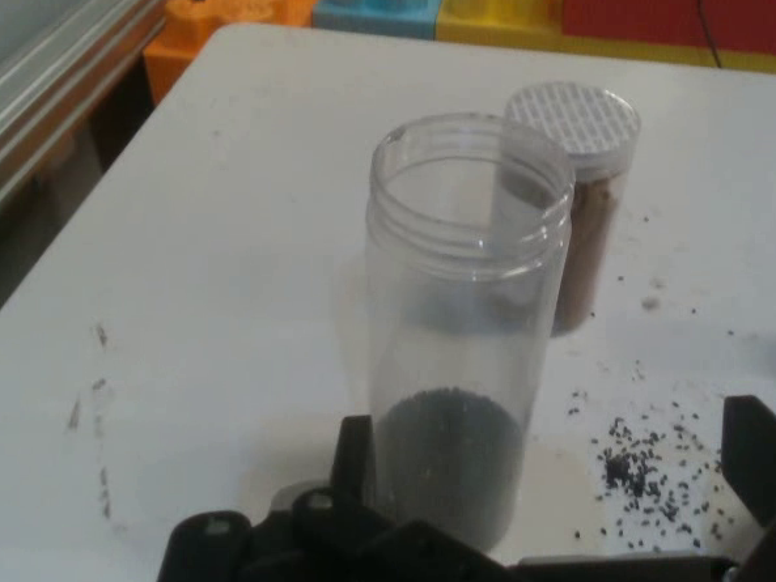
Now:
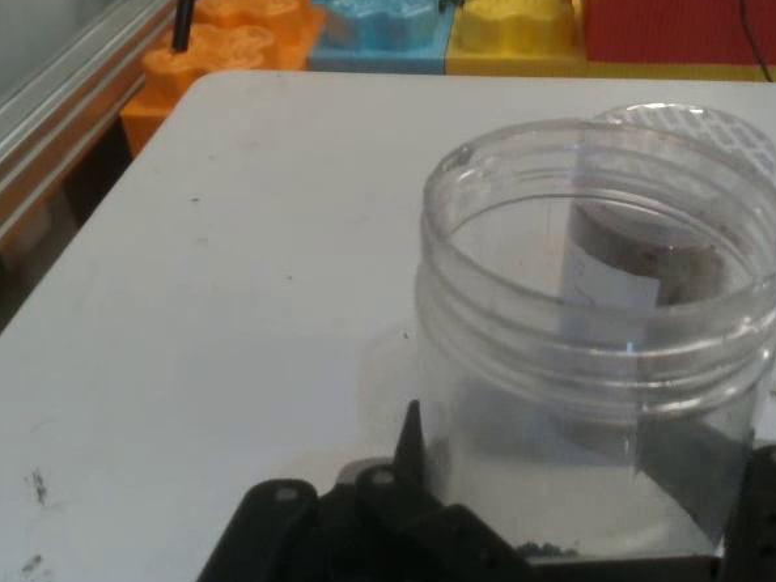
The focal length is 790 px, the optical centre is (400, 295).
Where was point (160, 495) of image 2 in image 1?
[190, 346]
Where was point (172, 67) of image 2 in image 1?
[191, 13]
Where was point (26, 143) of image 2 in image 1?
[65, 74]
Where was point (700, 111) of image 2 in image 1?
[596, 92]
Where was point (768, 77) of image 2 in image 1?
[718, 62]
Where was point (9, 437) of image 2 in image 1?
[76, 300]
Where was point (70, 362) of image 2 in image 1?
[119, 251]
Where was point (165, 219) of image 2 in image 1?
[191, 147]
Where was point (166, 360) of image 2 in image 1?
[193, 254]
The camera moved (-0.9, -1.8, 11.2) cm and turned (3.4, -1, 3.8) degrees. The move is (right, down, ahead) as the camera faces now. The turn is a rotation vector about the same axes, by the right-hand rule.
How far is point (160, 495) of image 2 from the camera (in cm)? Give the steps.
In image 1: (190, 346)
Lens distortion: small
Corrected for the turn = (190, 346) rotated by (-3.4, 1, -3.8) degrees = (209, 406)
Disparity in y = 406 - 495 = -89 px
Pixels from centre = 406 - 295 = 111 px
Depth = (focal length · move down - pixels from centre · move ahead) / disparity = (790 · (-1.8) - 111 · 11.2) / (-89) = (-1422 - 1243.2) / (-89) = -2665.2 / (-89) = 29.9 cm
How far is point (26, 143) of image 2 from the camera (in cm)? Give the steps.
In image 1: (65, 74)
Lens distortion: small
Corrected for the turn = (65, 74) rotated by (-3.4, 1, -3.8) degrees = (74, 147)
Disparity in x = 74 - 26 = 48 px
Pixels from centre = 74 - 400 = -326 px
Depth = (focal length · move right - pixels from centre · move ahead) / disparity = (790 · (-0.9) - (-326) · 11.2) / 48 = (-711 - (-3651.2)) / 48 = 2940.2 / 48 = 61.3 cm
